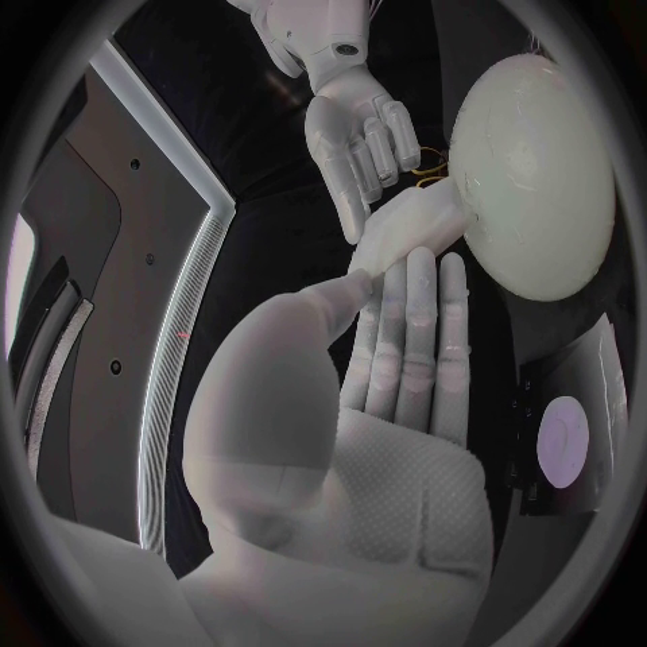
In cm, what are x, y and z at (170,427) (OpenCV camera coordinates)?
(-118.2, 63.1, 101.2)

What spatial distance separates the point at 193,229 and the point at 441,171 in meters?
1.565

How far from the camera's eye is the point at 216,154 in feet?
3.459

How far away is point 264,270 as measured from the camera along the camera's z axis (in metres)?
1.029

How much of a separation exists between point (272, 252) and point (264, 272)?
11.2 cm

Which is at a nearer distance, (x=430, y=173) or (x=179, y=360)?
(x=430, y=173)

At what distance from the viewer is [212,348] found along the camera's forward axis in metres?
1.053

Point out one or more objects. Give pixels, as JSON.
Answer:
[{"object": "balloon", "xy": [533, 177]}, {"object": "folded mask", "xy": [405, 233]}]

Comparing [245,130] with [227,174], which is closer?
[245,130]

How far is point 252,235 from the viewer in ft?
3.916

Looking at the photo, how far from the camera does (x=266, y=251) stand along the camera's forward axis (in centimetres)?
107.4

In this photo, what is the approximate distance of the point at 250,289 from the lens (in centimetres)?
104.1

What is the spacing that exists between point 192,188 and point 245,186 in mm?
453

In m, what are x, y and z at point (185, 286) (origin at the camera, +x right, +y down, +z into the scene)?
(-1.062, -0.233, 1.136)

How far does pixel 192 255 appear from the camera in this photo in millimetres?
1154

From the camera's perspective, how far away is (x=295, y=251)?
3.153 ft

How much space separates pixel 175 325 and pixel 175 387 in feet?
1.249

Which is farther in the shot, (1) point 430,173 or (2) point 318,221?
(2) point 318,221
